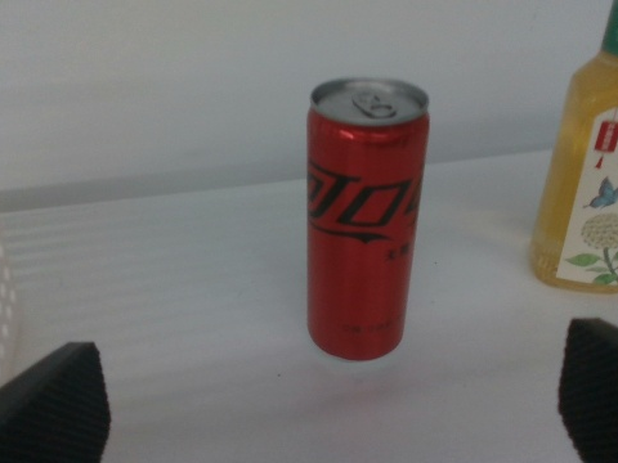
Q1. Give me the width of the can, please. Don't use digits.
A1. two inches

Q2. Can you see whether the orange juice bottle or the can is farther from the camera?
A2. the orange juice bottle

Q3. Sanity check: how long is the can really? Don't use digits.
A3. six inches

